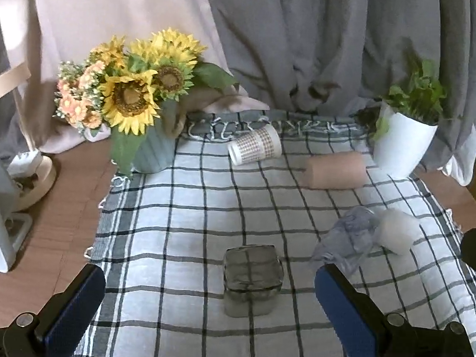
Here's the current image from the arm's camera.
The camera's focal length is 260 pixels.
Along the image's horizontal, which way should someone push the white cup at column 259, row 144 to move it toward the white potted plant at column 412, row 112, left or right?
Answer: right
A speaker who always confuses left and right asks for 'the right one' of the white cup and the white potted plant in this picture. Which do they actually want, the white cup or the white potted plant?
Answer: the white cup
